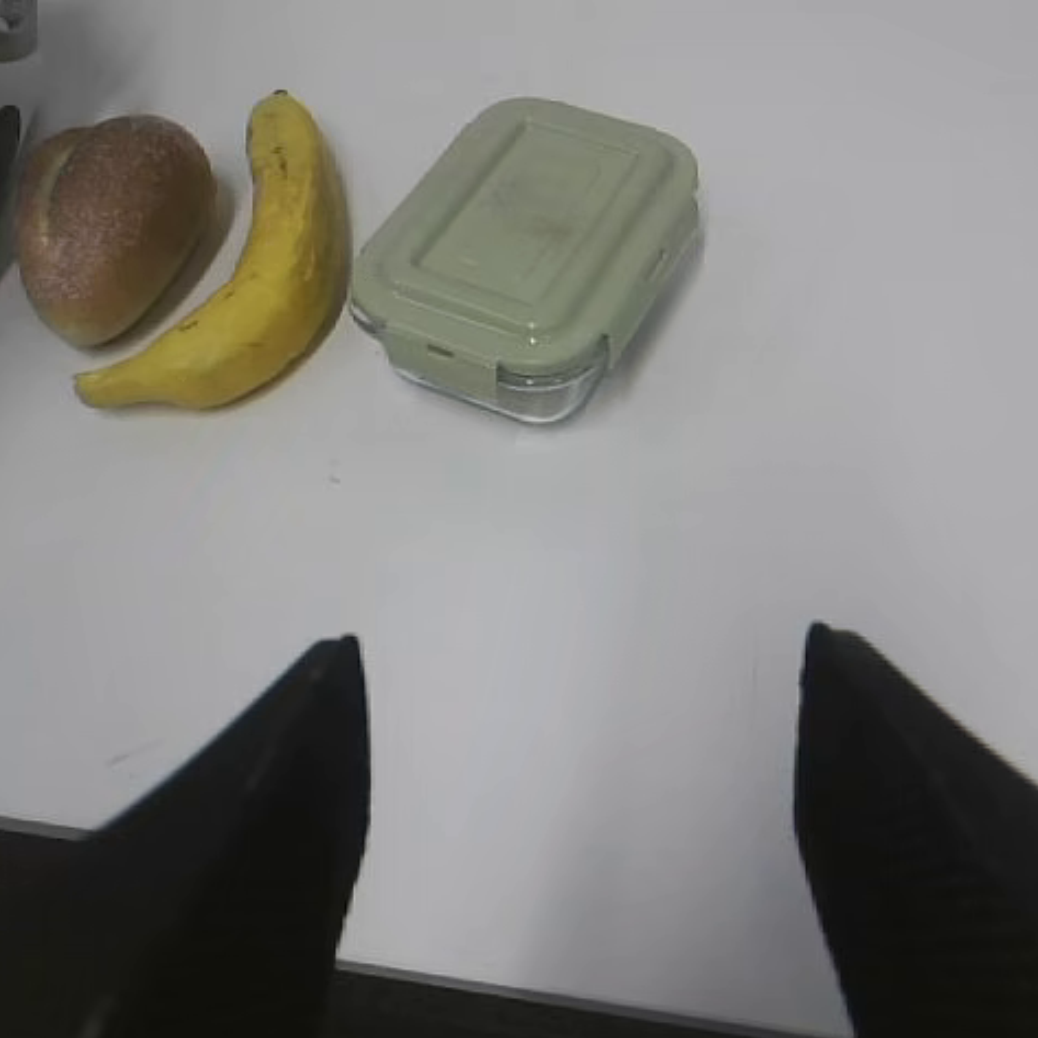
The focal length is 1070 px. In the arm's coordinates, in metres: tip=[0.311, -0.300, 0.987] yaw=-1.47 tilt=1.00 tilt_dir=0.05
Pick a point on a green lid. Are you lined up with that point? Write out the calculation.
Green lid: at (525, 262)
Where the gripper would land if lowered straight down: (505, 1012)
Gap right in the picture ≈ 0.000 m
Gap up in the picture ≈ 0.247 m
Picture right, in the arm's axes = (cos(yaw), sin(yaw)) = (cos(-1.47), sin(-1.47)) = (0.101, -0.995)
Picture up, in the arm's axes = (-sin(yaw), cos(yaw)) = (0.995, 0.101)
Move = gap right × picture right + gap up × picture up = 0.000 × (0.101, -0.995) + 0.247 × (0.995, 0.101) = (0.246, 0.025) m
Target = tip + move = (0.311, -0.300) + (0.246, 0.025) = (0.557, -0.275) m
Distance to move = √(0.246² + 0.025²) = 0.247 m
Lined up (within 0.02 m)? 0.247 ≥ 0.02, so no
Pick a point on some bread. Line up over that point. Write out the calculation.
Bread: at (115, 202)
Where the gripper would land if lowered straight down: (505, 1012)
Gap right in the picture ≈ -0.161 m
Gap up in the picture ≈ 0.287 m
Picture right, in the arm's axes = (cos(yaw), sin(yaw)) = (cos(-1.47), sin(-1.47)) = (0.101, -0.995)
Picture up, in the arm's axes = (-sin(yaw), cos(yaw)) = (0.995, 0.101)
Move = gap right × picture right + gap up × picture up = -0.161 × (0.101, -0.995) + 0.287 × (0.995, 0.101) = (0.269, 0.189) m
Target = tip + move = (0.311, -0.300) + (0.269, 0.189) = (0.580, -0.111) m
Distance to move = √(0.269² + 0.189²) = 0.329 m
Already lined up (within 0.02 m)? 0.329 ≥ 0.02, so no
